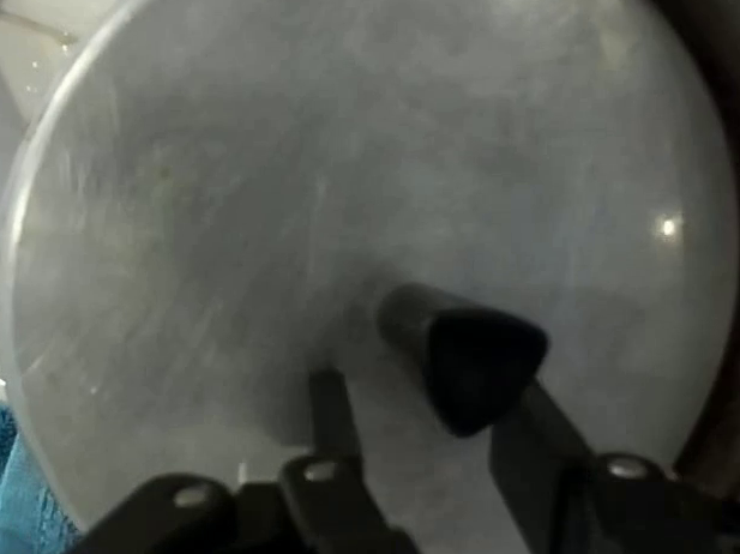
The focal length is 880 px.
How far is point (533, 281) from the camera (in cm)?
17.1
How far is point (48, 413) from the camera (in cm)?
16.6
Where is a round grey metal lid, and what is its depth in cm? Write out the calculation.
Location: (381, 104)
Opposite edges: (23, 149), (729, 321)
Size in pixels = √((729 - 23)² + (321 - 149)²) = 727 px
Physical size ≈ 14.1 cm
Distance from the camera = focal length · physical size / size in pixels = 880 · 14.1 / 727 = 17.1 cm
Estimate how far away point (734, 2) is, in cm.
16.1
